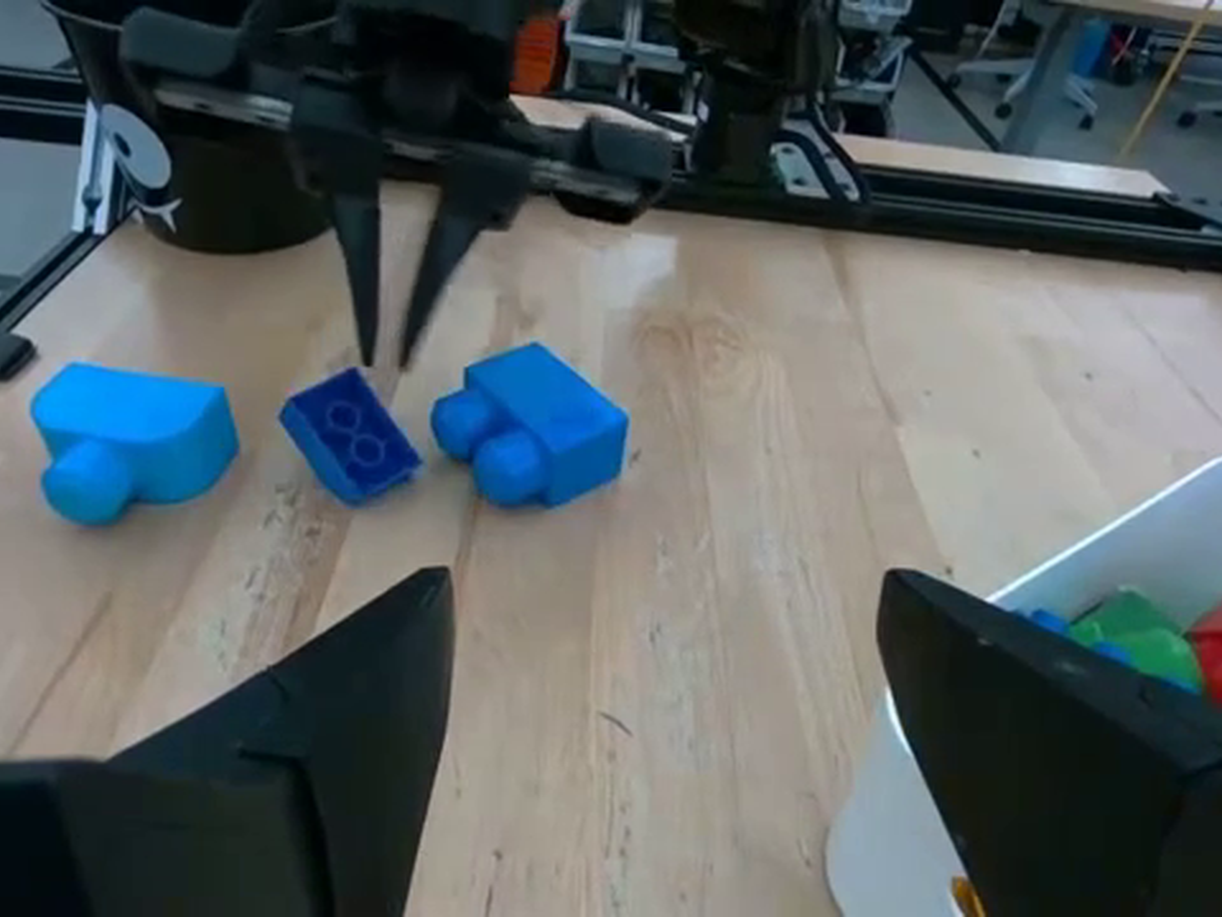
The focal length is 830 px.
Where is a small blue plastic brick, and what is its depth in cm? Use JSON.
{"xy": [136, 429], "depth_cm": 29.2}
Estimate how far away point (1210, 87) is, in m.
3.710
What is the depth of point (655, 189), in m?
0.295
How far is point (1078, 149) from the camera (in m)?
2.973
